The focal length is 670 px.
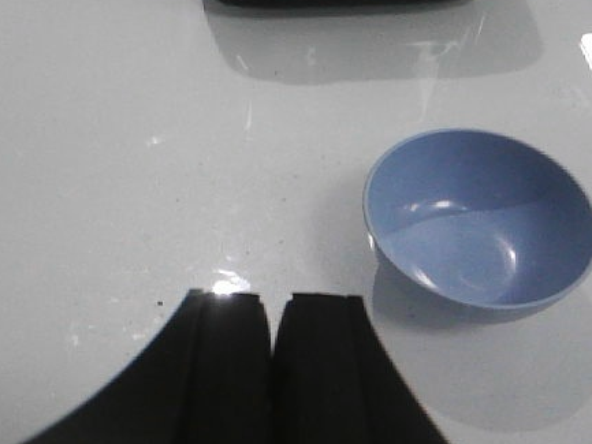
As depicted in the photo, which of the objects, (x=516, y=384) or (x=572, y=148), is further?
(x=572, y=148)

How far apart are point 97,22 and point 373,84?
25.5 cm

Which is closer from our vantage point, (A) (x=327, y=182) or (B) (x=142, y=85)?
(A) (x=327, y=182)

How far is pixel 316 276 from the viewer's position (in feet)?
1.419

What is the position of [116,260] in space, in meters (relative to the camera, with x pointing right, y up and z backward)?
(-0.117, -0.025, -0.437)

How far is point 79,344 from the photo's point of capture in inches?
15.79

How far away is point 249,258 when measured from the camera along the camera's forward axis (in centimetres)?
44.0

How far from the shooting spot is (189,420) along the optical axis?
3.29 inches

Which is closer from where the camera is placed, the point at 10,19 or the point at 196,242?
the point at 196,242

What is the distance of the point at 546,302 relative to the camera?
35.6 cm

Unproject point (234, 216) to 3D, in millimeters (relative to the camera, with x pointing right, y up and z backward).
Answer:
(-42, 4, -460)

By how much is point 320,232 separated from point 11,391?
0.211 m

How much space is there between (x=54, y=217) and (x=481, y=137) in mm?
292

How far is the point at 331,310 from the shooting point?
11.2 cm

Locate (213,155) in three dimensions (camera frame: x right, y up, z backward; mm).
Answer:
(-61, 50, -495)

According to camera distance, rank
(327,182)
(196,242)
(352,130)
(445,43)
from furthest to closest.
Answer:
1. (445,43)
2. (352,130)
3. (327,182)
4. (196,242)

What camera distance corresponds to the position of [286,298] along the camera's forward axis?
42.3cm

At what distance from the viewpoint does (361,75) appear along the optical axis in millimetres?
551

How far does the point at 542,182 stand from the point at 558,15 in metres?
0.247

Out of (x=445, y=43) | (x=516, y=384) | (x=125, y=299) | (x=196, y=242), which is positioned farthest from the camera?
(x=445, y=43)

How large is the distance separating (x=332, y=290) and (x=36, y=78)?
31.1 centimetres

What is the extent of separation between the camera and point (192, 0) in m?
0.613

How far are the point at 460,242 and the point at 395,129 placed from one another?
11.4cm
